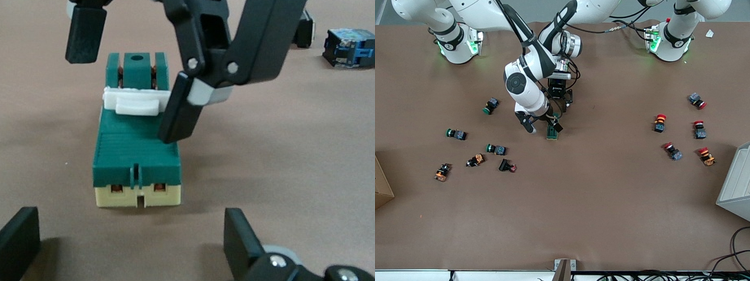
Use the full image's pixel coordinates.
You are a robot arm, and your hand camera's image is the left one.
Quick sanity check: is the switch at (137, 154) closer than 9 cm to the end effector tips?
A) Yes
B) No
A)
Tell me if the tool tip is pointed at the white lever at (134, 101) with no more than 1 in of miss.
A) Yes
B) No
B)
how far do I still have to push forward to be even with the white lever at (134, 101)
13 mm.
